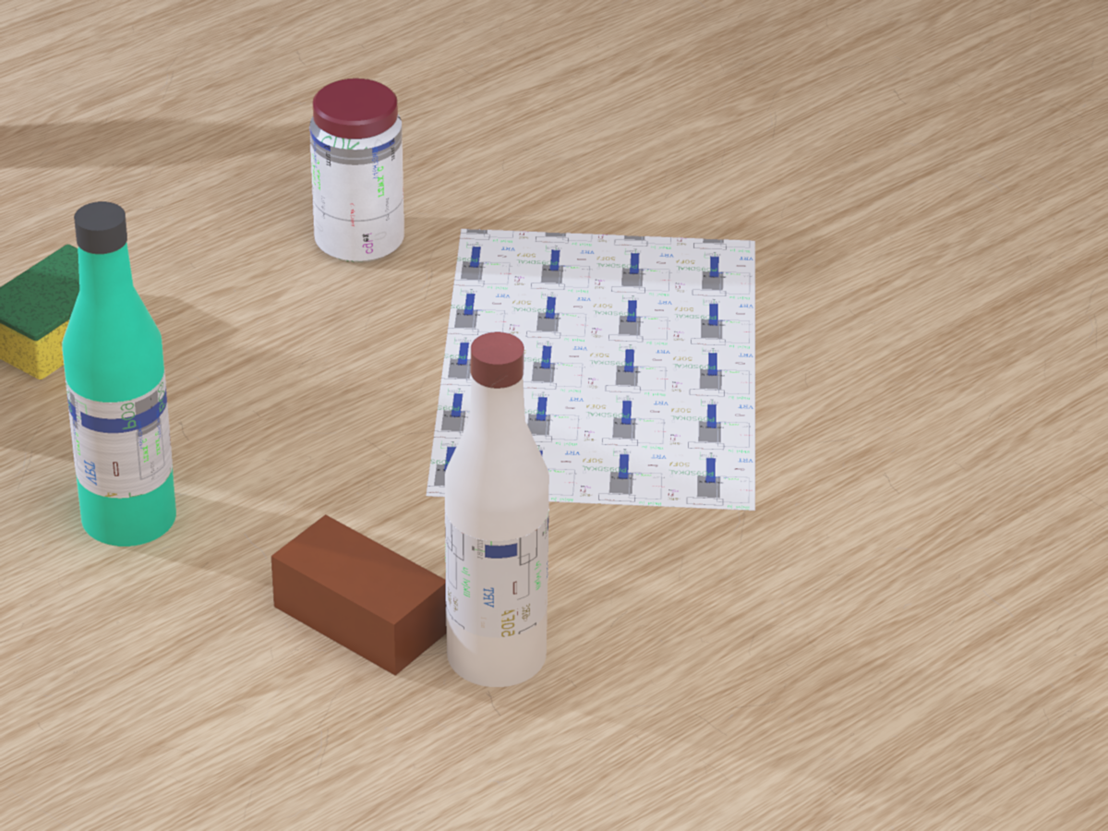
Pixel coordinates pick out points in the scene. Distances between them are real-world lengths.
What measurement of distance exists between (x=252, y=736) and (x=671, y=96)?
74.3 centimetres

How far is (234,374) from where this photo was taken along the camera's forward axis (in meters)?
2.039

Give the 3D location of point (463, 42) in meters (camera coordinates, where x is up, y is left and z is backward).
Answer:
(0.291, 0.071, -2.372)

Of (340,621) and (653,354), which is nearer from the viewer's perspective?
(340,621)

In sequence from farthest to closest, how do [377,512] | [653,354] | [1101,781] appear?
[653,354] > [377,512] > [1101,781]

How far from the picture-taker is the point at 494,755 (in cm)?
176.2

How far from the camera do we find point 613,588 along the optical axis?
6.155 ft

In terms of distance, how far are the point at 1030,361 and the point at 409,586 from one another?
0.500 metres

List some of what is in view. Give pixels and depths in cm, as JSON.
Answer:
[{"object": "block", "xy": [359, 594], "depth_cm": 180.7}, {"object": "bottle", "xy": [116, 391], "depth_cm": 182.4}]

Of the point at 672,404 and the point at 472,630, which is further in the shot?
the point at 672,404

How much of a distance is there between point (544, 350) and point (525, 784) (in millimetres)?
410

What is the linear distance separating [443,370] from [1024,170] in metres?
0.490

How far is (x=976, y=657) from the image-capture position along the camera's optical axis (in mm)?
1832

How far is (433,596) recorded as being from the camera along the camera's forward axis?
1.811m

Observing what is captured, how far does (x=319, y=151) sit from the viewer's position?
6.855 ft

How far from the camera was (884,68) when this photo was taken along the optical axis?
7.712 feet

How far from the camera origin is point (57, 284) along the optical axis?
205.0cm

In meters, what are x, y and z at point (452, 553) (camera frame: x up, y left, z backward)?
(-0.080, 0.059, -1.759)
